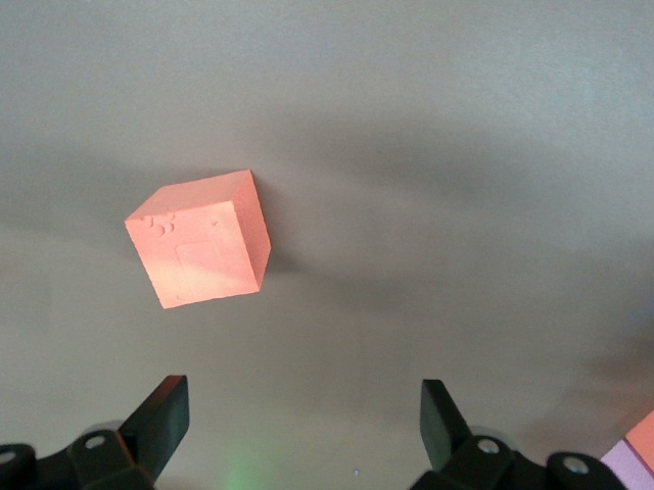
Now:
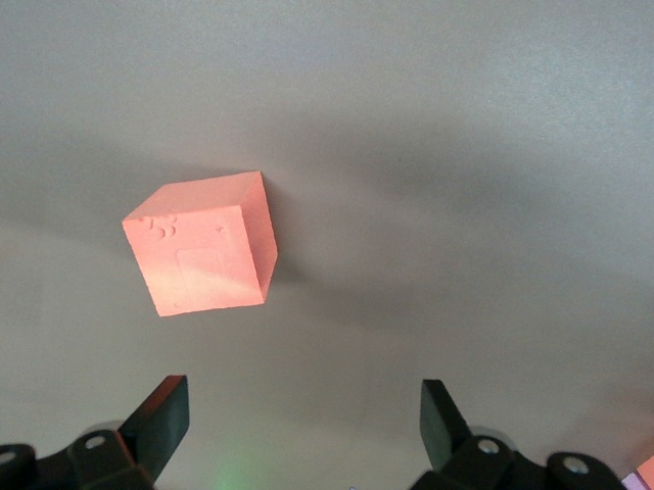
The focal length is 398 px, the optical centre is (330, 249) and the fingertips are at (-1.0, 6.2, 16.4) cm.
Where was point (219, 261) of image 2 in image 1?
[215, 254]
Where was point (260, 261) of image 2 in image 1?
[254, 253]
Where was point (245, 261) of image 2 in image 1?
[240, 253]
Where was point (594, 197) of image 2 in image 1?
[563, 177]
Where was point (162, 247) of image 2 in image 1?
[163, 243]
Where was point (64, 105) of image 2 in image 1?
[65, 118]
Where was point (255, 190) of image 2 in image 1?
[246, 187]
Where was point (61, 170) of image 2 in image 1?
[65, 178]
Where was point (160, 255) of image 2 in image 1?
[161, 250]
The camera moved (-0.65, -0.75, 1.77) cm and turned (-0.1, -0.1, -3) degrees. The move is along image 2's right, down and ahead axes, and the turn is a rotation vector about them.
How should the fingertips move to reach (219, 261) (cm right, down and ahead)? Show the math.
Match in image 1: (215, 254)
Lens distortion: small
Without the rotation = (215, 254) rotated by (0.1, 0.1, 3) degrees = (216, 247)
Disparity in y = 247 − 261 = -14 px
Pixels from centre = 247 − 249 = -2 px
Depth = (focal length × move down − pixels from centre × move ahead) ÷ disparity = (398 × (-0.75) − (-2) × 1.77) ÷ (-14) = (-298.5 − (-3.54)) ÷ (-14) = -294.96 ÷ (-14) = 21.1 cm
Right of the camera = (x − centre x) × depth ÷ focal length = (219 − 330) × 21.1 ÷ 398 = -5.9 cm
Down from the camera = (y − centre y) × depth ÷ focal length = (261 − 249) × 21.1 ÷ 398 = 0.6 cm
From the fingertips = (right, down, depth) − fingertips = (-5.9, 0.6, 21.1) − (-1.0, 6.2, 16.4) = (-4.9, -5.6, 4.7) cm
Between the fingers? no
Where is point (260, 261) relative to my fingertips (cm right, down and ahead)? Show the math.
Match in image 1: (254, 253)
Lens distortion: small
Without the rotation = (254, 253) rotated by (0.1, 0.1, 3) degrees = (255, 248)
Disparity in y = 248 − 261 = -13 px
Pixels from centre = 248 − 249 = -1 px
Depth = (focal length × move down − pixels from centre × move ahead) ÷ disparity = (398 × (-0.75) − (-1) × 1.77) ÷ (-13) = (-298.5 − (-1.77)) ÷ (-13) = -296.73 ÷ (-13) = 22.8 cm
Right of the camera = (x − centre x) × depth ÷ focal length = (260 − 330) × 22.8 ÷ 398 = -4.0 cm
Down from the camera = (y − centre y) × depth ÷ focal length = (261 − 249) × 22.8 ÷ 398 = 0.7 cm
From the fingertips = (right, down, depth) − fingertips = (-4.0, 0.7, 22.8) − (-1.0, 6.2, 16.4) = (-3.0, -5.5, 6.4) cm
Between the fingers? no
